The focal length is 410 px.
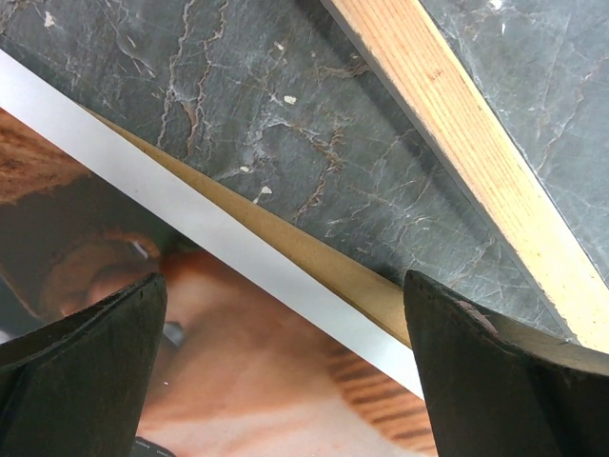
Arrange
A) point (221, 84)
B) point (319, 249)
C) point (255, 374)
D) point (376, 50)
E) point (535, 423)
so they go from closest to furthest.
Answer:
point (535, 423), point (376, 50), point (221, 84), point (319, 249), point (255, 374)

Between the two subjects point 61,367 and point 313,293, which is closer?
point 61,367

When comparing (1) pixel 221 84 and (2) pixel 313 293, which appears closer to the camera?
(1) pixel 221 84

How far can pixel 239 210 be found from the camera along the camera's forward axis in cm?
14.4

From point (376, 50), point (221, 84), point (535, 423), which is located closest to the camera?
point (535, 423)

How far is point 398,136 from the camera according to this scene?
136mm

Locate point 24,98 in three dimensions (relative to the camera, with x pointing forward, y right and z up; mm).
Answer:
(126, -89, 41)

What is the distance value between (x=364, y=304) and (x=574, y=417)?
9.8cm

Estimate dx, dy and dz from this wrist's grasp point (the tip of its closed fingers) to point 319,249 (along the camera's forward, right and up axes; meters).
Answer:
(0.001, 0.013, 0.011)

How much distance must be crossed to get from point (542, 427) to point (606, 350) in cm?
10.5

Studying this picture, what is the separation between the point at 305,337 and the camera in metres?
0.163

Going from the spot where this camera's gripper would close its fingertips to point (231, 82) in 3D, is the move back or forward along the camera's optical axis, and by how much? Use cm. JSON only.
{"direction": "back", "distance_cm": 2.0}

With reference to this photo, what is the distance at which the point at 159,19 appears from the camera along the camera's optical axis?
0.398 ft

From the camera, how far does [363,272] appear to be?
155mm

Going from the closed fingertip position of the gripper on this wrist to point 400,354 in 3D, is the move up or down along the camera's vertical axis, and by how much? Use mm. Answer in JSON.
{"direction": "down", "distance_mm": 32}

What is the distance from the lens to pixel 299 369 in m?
0.169

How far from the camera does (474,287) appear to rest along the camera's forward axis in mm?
159

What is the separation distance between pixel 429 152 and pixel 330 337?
0.079 metres

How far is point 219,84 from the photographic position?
0.423ft

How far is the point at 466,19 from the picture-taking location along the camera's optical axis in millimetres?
122

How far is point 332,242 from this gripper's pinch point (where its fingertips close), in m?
0.023

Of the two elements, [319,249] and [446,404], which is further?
[319,249]

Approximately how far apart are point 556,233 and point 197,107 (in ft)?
0.400

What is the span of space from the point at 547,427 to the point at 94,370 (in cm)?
9.1

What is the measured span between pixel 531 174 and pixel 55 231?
0.166 m

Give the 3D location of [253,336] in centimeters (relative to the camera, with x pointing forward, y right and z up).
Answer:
(16.3, -2.1, -4.3)

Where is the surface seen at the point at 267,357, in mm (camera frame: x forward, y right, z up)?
(167, -15, -53)
